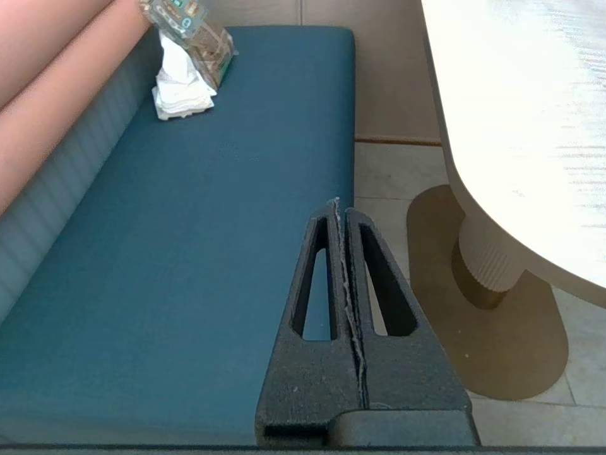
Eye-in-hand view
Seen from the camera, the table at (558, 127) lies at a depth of 41.6 cm.
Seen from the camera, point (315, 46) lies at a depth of 117.3 cm.
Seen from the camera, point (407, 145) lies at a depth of 162.5 cm.
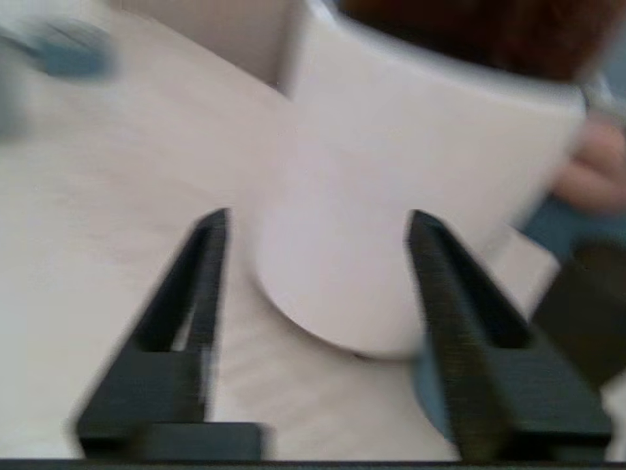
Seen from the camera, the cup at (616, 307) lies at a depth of 24.5 cm.
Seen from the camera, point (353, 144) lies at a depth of 25.9 cm.
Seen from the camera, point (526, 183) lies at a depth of 27.1 cm.
